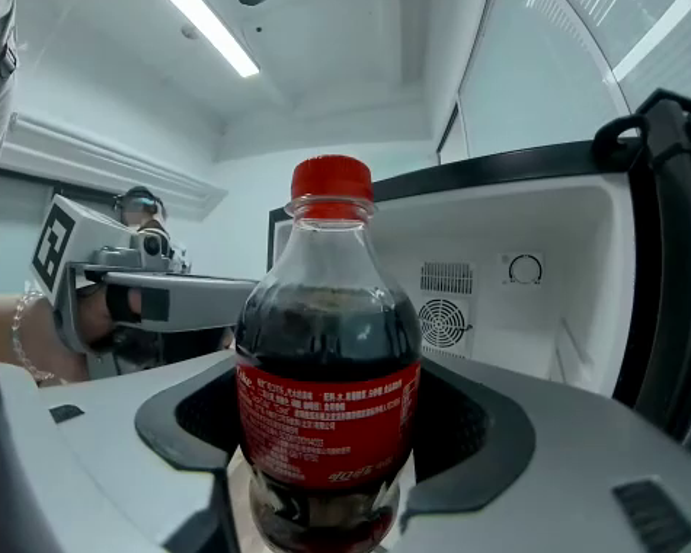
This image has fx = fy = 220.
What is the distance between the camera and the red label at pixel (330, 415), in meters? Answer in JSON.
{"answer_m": 0.068}

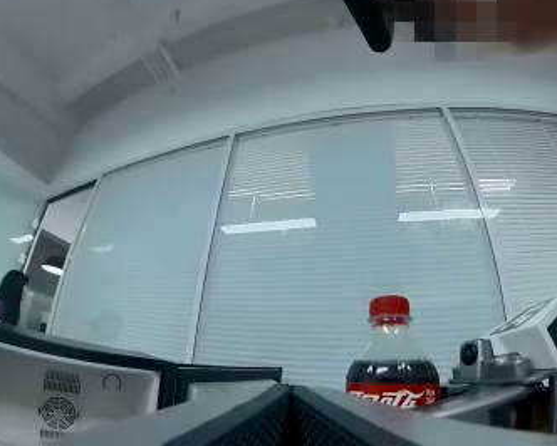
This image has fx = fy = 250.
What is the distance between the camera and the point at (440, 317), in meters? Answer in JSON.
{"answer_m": 0.657}

